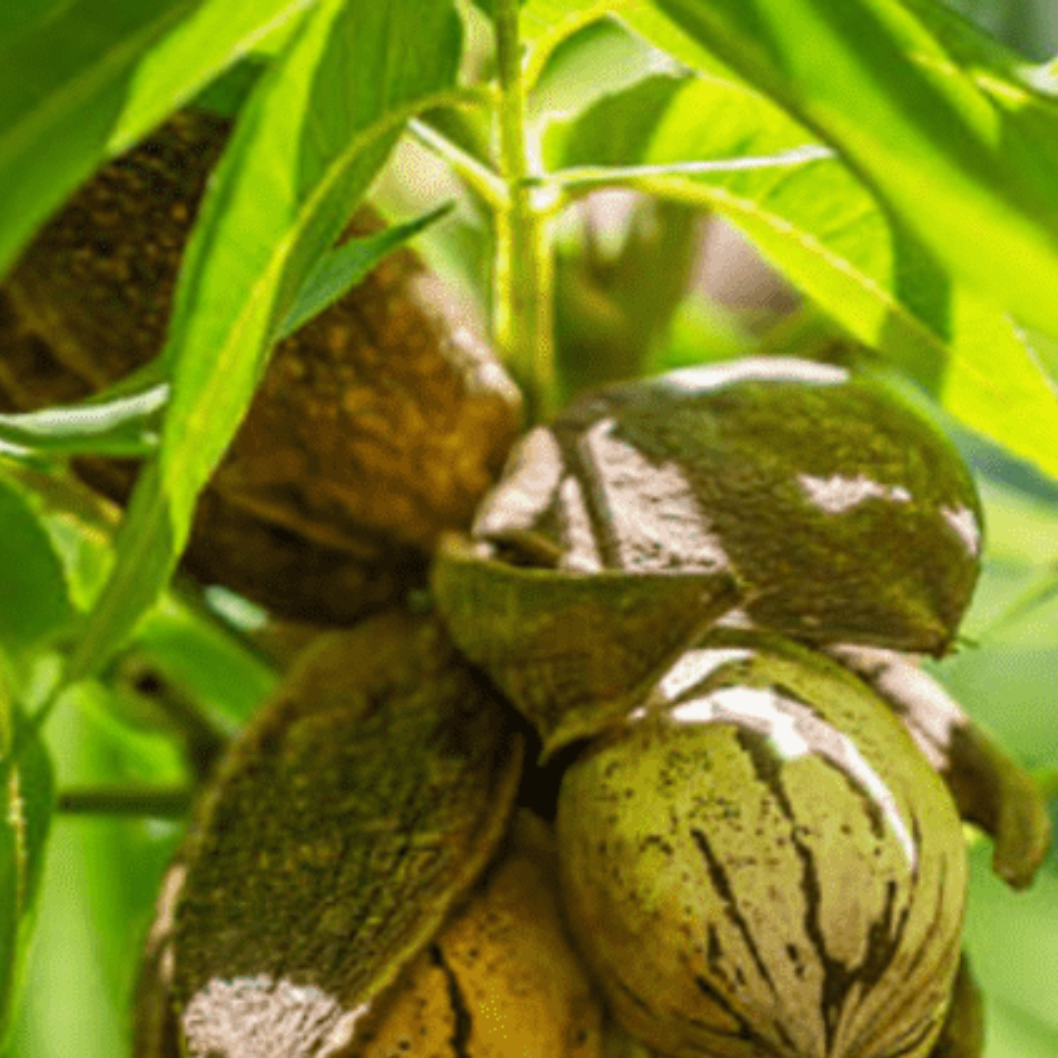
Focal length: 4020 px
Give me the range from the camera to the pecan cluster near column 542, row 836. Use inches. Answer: 13.1 inches.
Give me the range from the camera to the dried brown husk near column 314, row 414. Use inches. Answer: 13.8 inches.
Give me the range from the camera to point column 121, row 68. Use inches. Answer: 11.0 inches.
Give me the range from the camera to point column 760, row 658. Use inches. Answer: 12.6 inches.
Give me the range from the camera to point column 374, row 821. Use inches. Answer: 12.6 inches.
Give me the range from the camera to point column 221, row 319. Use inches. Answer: 11.3 inches.
